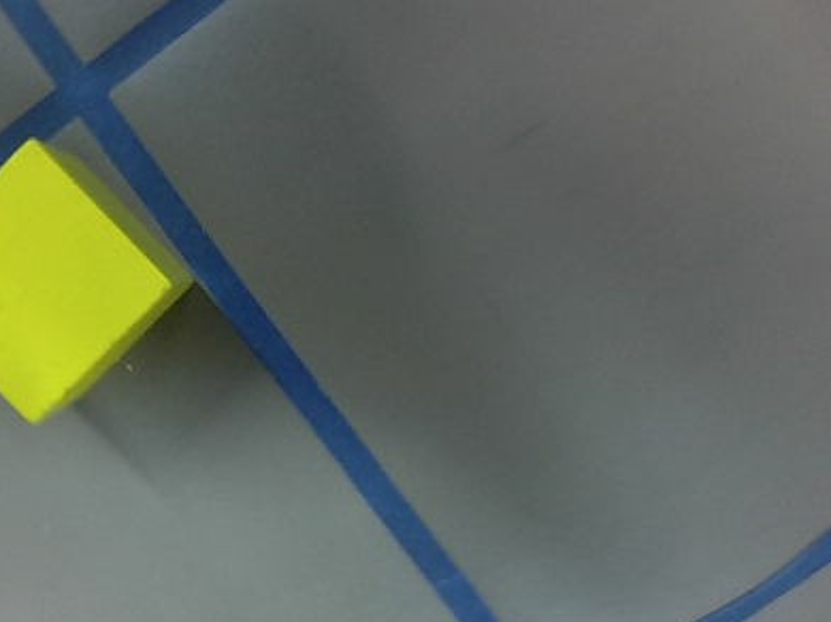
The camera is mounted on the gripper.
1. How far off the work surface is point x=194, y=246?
Its height is 0 mm.
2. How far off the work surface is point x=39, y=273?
Its height is 60 mm.
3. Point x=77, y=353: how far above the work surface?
It's 60 mm up.
